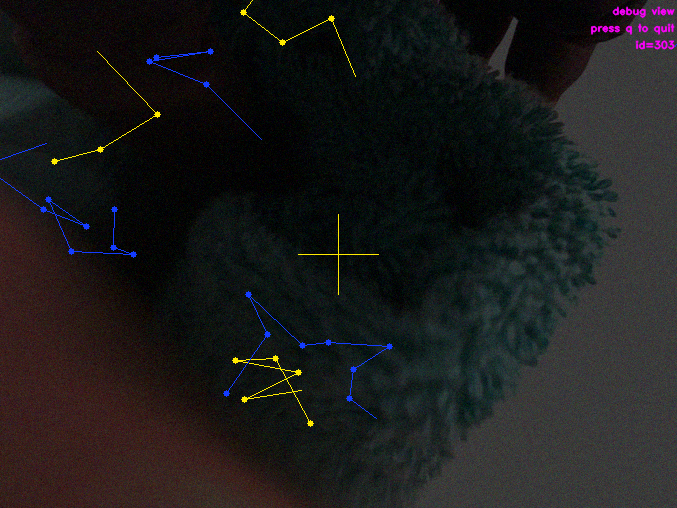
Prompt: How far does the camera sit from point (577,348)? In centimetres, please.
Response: Approx. 47.4 centimeters.

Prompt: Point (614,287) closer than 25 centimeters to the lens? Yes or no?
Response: No.

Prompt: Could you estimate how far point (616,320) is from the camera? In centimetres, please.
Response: Approx. 47.9 centimeters.

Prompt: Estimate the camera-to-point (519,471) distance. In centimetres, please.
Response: Approx. 45.6 centimeters.

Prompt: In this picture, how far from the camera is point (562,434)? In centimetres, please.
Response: Approx. 46.3 centimeters.

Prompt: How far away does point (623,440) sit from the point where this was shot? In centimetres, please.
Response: Approx. 46.4 centimeters.

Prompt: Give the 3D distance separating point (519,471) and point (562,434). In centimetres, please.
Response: Approx. 6.3 centimeters.

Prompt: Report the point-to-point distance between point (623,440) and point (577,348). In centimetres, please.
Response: Approx. 11.2 centimeters.

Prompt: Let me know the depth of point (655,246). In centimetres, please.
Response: Approx. 48.9 centimeters.

